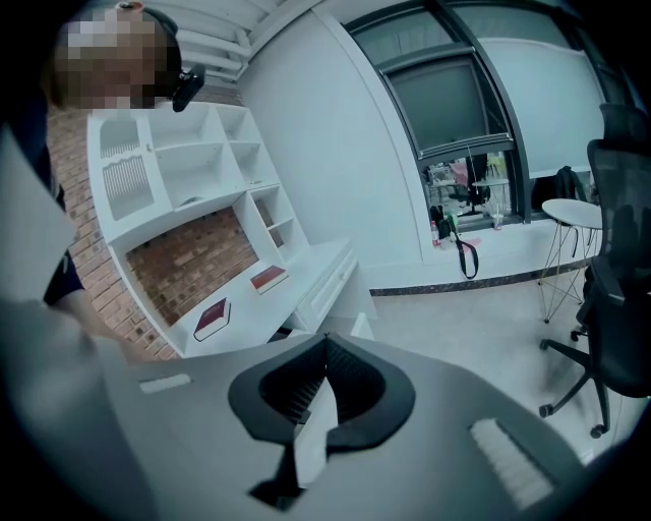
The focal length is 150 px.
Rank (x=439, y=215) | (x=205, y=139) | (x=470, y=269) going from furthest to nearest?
(x=439, y=215)
(x=470, y=269)
(x=205, y=139)

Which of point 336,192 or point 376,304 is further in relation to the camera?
point 376,304

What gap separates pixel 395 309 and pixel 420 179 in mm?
1014

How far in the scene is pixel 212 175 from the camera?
0.779 meters

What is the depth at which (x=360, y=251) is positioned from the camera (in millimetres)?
1288

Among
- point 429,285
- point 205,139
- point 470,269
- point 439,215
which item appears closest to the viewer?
point 205,139

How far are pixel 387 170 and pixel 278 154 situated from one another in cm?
90.2

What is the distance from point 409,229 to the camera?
3.410ft

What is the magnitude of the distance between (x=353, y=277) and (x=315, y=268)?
41.1cm

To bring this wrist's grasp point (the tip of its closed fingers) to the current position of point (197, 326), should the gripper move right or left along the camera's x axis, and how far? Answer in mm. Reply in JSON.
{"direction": "left", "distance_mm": 549}

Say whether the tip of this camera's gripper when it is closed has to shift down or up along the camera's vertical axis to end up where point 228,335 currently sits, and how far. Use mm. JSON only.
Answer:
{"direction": "down", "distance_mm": 224}

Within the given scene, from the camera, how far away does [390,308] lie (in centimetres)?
123.5

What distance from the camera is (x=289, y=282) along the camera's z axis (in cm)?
68.0

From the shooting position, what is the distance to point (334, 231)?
129.4 centimetres

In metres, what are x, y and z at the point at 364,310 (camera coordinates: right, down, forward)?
(0.290, 0.433, 1.188)

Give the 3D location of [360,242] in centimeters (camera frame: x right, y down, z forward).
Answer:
(26.3, -12.1, 124.9)

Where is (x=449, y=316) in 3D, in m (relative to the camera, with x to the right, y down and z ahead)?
(0.866, 0.430, 0.901)

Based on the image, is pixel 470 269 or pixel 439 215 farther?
pixel 439 215

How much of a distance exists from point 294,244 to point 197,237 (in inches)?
26.03

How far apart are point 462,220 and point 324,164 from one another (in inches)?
50.22

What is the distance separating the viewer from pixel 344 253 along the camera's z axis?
33.04 inches

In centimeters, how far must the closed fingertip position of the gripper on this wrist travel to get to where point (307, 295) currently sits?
46.4

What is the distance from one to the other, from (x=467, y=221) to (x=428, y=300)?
0.798 m

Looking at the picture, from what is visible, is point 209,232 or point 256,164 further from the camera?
point 256,164

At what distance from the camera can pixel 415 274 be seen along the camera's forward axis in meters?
1.173

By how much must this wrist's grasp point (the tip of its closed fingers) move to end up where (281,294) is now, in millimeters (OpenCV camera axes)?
(-185, 98, 493)

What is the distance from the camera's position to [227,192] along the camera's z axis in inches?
26.41
